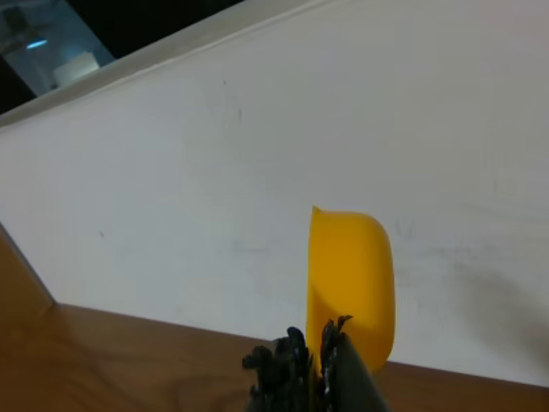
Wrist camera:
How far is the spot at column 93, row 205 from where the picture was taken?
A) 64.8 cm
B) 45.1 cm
A
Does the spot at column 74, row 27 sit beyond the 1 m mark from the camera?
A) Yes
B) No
B
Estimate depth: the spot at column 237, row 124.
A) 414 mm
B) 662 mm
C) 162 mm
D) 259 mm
A
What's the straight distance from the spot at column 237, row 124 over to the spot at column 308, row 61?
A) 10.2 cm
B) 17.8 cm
A
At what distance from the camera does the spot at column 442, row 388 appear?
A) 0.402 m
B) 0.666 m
A
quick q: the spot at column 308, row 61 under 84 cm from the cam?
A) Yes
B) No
A
